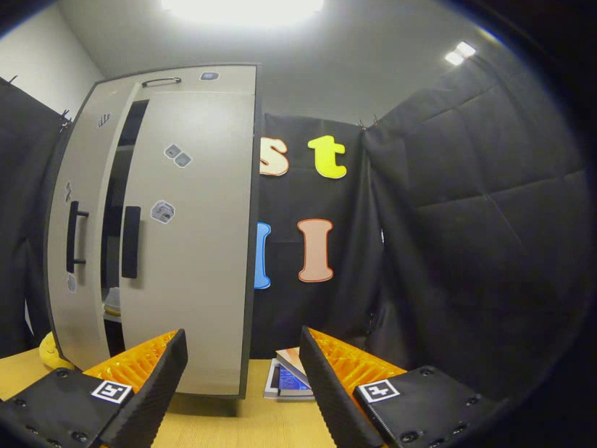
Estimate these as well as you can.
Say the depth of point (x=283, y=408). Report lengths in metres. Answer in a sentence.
In this image, the depth of point (x=283, y=408) is roughly 0.448 metres.
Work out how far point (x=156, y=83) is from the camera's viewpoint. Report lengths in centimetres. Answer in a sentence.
The camera sees point (x=156, y=83) at a depth of 42.9 centimetres.
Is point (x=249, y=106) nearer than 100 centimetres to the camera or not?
Yes
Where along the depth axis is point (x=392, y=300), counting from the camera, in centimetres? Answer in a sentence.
Point (x=392, y=300) has a depth from the camera of 96.9 centimetres.
